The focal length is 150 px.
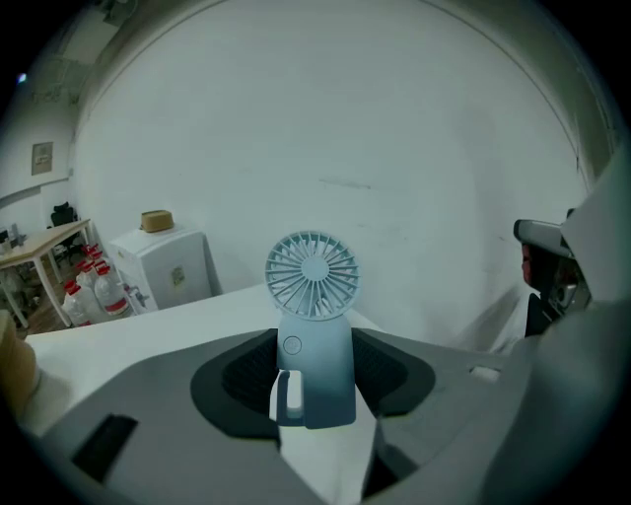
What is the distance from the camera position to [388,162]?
1.263 feet

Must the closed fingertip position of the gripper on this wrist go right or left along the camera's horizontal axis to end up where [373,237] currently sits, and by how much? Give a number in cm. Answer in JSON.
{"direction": "right", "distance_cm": 18.5}

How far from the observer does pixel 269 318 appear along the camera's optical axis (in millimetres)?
324

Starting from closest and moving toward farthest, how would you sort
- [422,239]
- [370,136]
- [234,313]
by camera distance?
[234,313], [370,136], [422,239]

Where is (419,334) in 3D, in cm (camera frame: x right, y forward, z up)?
(53.5, 61.9, -42.0)

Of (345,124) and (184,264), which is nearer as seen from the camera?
(345,124)

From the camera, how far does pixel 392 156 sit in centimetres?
37.6

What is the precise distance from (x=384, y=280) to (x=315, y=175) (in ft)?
1.462

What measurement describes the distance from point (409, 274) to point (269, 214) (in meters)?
0.560

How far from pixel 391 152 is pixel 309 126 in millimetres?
262

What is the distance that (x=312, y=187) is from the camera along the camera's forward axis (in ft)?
1.450

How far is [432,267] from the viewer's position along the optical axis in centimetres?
49.2

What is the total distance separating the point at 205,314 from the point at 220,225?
1.191 feet

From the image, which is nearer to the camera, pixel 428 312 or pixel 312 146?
pixel 312 146

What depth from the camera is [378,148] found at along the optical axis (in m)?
0.373

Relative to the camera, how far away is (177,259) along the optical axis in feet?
1.406

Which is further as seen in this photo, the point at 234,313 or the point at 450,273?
the point at 450,273

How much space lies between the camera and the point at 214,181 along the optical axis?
0.460 meters

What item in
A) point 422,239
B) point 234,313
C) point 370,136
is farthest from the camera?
point 422,239

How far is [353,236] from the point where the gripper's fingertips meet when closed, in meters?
0.408

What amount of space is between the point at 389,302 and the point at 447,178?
514 mm

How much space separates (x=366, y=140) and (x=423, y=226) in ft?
1.102

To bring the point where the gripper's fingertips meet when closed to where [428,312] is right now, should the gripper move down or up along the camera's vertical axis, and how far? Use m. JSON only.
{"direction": "down", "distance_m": 0.218}

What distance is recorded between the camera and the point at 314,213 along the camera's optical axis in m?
0.471

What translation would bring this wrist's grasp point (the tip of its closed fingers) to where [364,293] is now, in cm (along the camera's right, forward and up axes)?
(18.5, 45.1, -10.5)

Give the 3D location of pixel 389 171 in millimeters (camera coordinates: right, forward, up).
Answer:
(228, 394, 252)

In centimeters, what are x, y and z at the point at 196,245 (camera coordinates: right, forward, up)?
(-48.9, 52.0, 3.4)
